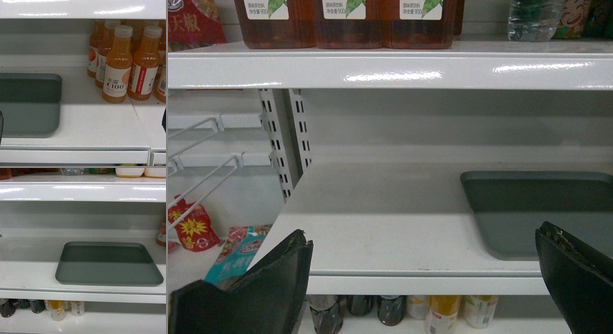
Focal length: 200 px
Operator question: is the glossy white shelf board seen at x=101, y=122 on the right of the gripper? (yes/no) Yes
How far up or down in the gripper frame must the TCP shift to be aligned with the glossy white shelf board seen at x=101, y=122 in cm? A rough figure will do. Down: 26 cm
